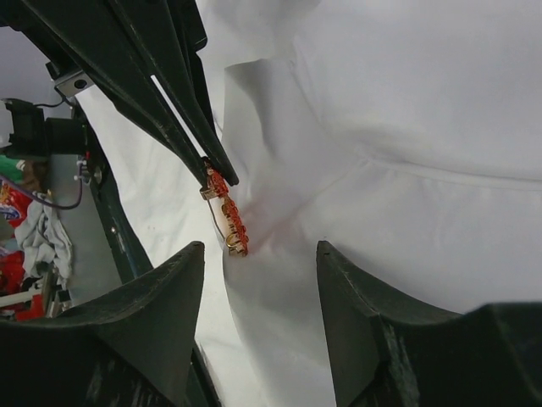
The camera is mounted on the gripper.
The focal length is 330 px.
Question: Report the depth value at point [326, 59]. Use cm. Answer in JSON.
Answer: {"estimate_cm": 19.1}

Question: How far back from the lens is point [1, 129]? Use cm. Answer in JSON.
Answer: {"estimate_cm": 47.2}

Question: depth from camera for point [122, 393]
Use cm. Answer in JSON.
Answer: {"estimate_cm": 7.1}

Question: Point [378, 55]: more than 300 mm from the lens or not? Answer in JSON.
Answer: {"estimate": false}

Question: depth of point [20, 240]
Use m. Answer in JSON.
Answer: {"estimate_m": 0.855}

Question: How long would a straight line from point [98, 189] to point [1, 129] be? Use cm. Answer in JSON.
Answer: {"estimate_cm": 16.1}

